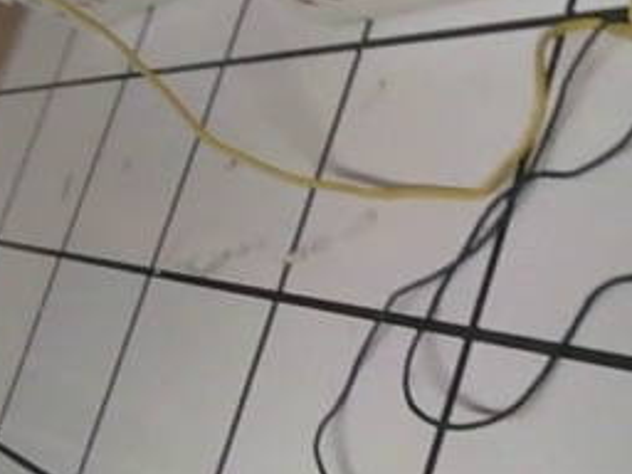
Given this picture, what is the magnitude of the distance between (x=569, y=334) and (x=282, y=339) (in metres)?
0.125

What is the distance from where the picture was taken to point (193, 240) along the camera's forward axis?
42.0 cm

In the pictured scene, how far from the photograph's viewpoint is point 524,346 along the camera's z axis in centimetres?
26.0

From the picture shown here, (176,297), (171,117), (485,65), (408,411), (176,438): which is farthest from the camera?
(171,117)

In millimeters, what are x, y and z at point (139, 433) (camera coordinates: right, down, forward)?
(-70, 79, 400)

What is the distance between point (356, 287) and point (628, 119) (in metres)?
0.108

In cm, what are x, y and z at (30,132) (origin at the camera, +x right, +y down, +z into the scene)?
(-17.0, -6.2, 61.7)

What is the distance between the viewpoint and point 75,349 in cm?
46.9

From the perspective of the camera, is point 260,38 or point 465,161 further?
point 260,38

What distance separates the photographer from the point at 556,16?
29.6 centimetres

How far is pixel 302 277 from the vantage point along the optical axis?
35.0 centimetres

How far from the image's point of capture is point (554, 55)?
0.290 metres

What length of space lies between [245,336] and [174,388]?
0.047 m

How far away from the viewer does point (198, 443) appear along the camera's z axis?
0.365m

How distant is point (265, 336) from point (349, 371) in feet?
0.168

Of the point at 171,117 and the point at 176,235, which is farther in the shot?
the point at 171,117

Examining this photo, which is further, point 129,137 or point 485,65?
point 129,137

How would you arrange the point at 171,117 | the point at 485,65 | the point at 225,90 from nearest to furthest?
1. the point at 485,65
2. the point at 225,90
3. the point at 171,117

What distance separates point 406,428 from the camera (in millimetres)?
284

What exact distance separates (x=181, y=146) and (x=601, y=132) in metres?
0.238

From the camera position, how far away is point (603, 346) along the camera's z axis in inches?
9.44

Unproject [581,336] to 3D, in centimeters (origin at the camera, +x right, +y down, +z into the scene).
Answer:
(6.9, 2.6, 24.6)

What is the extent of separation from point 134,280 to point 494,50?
208 mm
